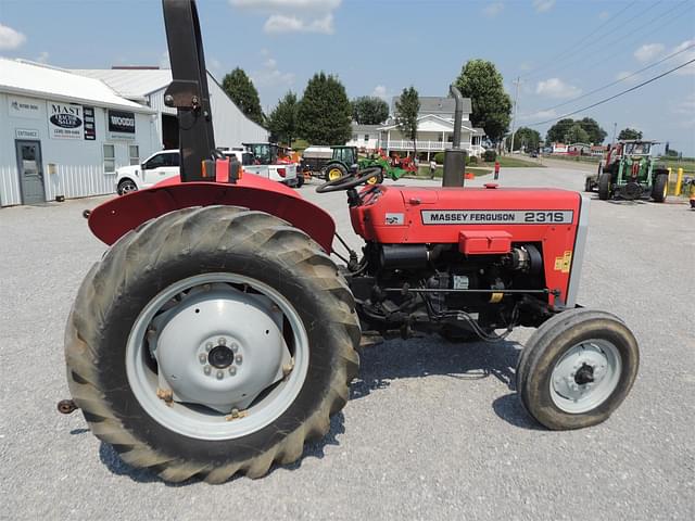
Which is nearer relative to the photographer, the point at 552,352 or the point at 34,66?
the point at 552,352

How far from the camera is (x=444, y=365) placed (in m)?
3.71

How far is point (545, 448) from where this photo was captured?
2.66 meters

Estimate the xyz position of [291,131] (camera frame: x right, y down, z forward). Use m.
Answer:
(-6.14, -14.13, 55.22)

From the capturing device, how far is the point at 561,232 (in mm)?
3145

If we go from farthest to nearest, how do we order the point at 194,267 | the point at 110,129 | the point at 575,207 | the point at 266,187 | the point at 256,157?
1. the point at 256,157
2. the point at 110,129
3. the point at 575,207
4. the point at 266,187
5. the point at 194,267

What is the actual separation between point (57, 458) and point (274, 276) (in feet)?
4.82

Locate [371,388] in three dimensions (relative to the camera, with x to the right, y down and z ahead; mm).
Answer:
(161, 841, 3314)

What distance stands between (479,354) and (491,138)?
63.3 m

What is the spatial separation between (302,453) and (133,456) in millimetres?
782

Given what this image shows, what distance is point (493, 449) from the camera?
8.68 ft

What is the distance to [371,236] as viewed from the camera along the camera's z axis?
2986 millimetres

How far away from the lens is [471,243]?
2.91 m

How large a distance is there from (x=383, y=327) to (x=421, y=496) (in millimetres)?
1066

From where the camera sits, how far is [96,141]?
16578mm

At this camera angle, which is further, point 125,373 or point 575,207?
point 575,207

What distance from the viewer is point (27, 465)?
2428mm

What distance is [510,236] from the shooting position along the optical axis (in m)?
3.01

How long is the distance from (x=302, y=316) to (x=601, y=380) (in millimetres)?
1819

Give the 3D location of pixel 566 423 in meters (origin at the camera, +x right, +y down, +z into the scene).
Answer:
(1.21, 0.91, 2.79)

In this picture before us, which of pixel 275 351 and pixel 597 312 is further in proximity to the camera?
pixel 597 312

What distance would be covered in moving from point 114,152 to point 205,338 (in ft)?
57.5

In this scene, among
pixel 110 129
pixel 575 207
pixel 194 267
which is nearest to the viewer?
pixel 194 267
